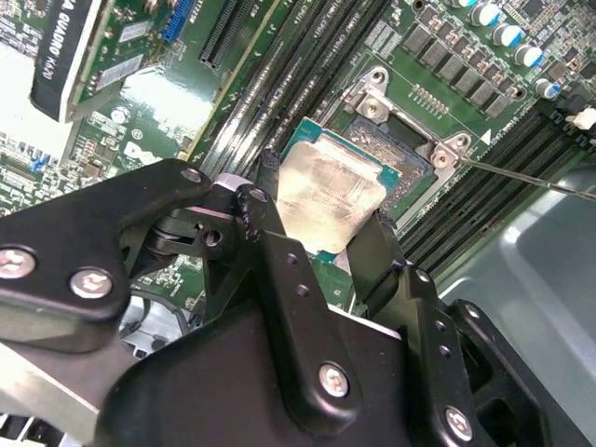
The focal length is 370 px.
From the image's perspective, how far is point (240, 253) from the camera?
0.098 m

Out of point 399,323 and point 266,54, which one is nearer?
point 399,323

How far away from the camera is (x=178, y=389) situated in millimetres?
54

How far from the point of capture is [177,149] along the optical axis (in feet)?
0.618

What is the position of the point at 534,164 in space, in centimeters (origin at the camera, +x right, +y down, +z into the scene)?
(12.5, -3.0, 19.2)

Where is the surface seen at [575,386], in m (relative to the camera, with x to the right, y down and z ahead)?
(0.116, 0.069, 0.152)

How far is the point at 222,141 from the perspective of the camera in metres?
0.183

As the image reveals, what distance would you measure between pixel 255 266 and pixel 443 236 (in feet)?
0.537

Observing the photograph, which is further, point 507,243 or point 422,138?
point 507,243

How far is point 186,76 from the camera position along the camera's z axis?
0.169m

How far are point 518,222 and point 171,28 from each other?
0.207 metres

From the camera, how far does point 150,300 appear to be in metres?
0.258

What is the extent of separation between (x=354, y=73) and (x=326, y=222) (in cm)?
7.1

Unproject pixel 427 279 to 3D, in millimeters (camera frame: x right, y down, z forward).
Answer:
(43, 19, 120)

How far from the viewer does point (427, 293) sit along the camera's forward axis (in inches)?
4.42

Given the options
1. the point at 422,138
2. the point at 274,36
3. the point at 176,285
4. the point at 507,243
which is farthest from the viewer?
the point at 176,285

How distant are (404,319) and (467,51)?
5.08 inches

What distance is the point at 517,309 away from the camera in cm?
19.0

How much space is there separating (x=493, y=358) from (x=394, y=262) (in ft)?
0.133

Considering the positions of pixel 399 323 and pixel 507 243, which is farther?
pixel 507 243

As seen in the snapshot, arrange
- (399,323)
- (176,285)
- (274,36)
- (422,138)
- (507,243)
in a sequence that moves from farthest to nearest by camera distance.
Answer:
(176,285)
(507,243)
(422,138)
(274,36)
(399,323)

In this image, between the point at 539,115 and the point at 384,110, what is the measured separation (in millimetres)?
77

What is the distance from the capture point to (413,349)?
85 mm
